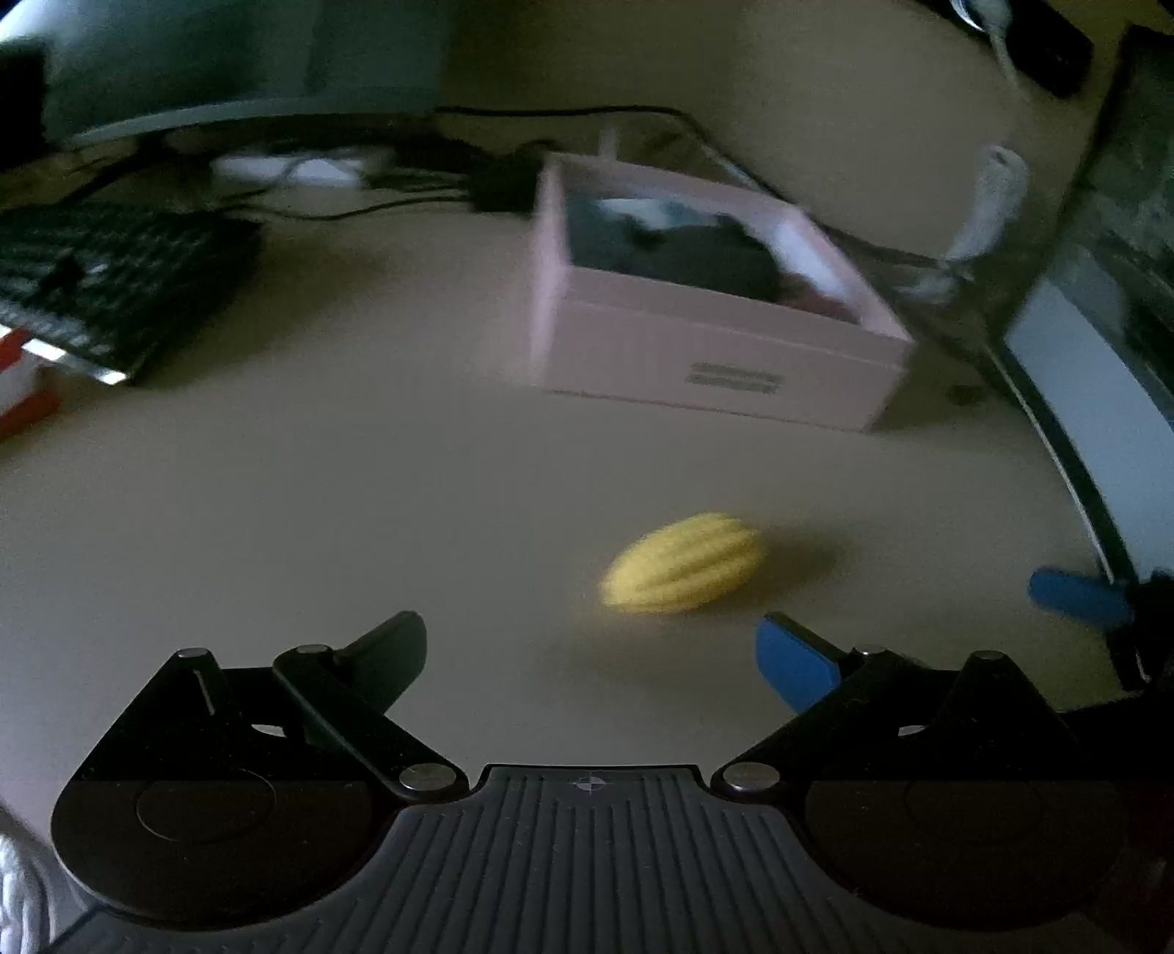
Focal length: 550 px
Operator: If you start at the pink box at (x=605, y=332) and move toward the yellow ribbed corn-shaped toy at (x=687, y=564) in the picture, do you go down or up?
Robot: down
Operator: Is the yellow ribbed corn-shaped toy at (x=687, y=564) thinner than 2 cm in width?
Robot: no
